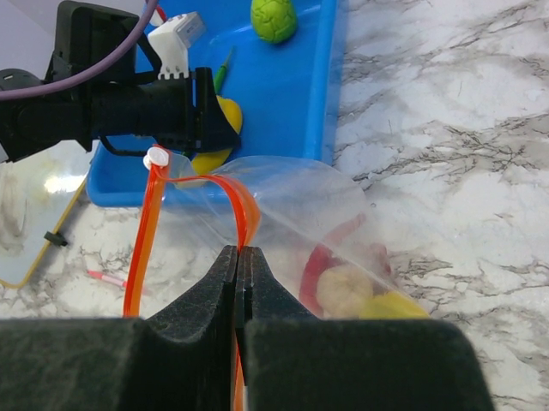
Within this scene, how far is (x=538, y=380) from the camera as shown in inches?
12.02

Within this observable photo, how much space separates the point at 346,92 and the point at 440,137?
0.447 feet

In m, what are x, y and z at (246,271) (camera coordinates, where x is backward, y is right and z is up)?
(-0.113, -0.009, -0.020)

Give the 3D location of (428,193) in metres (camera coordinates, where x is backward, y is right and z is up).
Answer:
(-0.396, 0.161, 0.012)

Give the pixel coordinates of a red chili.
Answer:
[321, 257]

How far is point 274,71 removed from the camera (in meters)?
0.553

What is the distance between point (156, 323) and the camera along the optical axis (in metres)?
0.074

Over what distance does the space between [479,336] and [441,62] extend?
1.007 feet

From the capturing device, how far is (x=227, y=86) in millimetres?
586

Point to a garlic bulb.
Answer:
(343, 287)

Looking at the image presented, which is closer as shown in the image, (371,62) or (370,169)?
(370,169)

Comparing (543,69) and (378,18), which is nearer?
(543,69)

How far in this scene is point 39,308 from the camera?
1.989 ft

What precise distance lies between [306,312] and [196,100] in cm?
39.6

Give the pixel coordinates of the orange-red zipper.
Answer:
(145, 232)

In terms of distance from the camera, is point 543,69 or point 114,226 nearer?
point 543,69

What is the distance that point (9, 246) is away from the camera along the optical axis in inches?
23.76

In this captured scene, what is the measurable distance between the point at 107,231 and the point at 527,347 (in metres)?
0.566

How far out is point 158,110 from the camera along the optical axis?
40.4cm

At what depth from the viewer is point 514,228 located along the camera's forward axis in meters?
0.351
